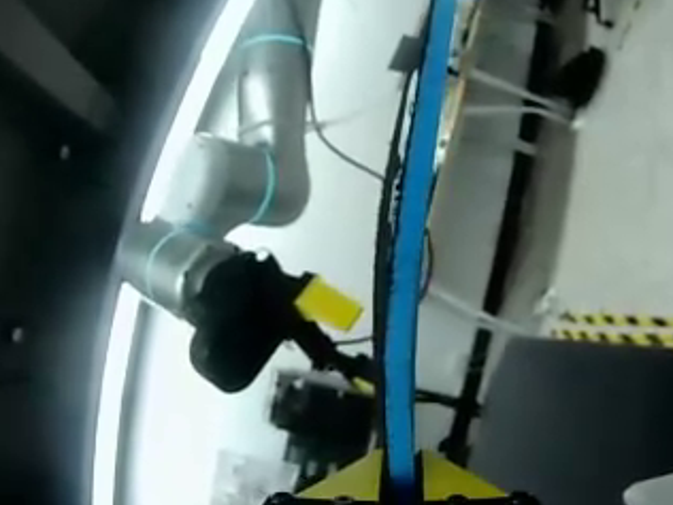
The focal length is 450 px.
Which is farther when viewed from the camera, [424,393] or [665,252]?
[424,393]

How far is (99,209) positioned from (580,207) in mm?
3168

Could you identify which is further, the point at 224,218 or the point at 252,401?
the point at 252,401

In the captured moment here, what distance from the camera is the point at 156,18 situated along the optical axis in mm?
3102

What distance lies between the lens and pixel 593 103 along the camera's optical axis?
219.8 centimetres

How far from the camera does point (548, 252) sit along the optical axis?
2.419 meters

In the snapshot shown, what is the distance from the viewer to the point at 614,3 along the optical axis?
205.1 cm

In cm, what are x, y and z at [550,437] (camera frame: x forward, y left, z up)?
(47.0, -25.6, -22.6)

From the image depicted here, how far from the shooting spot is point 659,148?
147.2 cm

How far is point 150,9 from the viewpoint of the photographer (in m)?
3.047

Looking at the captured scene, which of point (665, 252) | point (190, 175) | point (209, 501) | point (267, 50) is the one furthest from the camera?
point (209, 501)

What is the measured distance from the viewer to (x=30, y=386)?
2626 mm

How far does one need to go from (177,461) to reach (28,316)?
5.022 ft

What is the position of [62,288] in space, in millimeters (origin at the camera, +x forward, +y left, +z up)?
(2921, 2069, -229)

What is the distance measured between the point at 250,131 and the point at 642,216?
1657 millimetres

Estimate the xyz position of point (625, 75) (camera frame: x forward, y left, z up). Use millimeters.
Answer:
(1857, -1451, 961)

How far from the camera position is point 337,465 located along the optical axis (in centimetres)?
251.9

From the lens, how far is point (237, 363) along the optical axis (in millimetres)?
364

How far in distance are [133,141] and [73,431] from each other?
2.247m

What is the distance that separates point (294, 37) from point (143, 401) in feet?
10.540

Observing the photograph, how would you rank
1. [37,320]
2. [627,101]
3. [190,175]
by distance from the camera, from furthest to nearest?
[37,320] > [627,101] > [190,175]

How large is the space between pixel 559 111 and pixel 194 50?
98.88 inches

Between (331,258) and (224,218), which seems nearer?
(224,218)
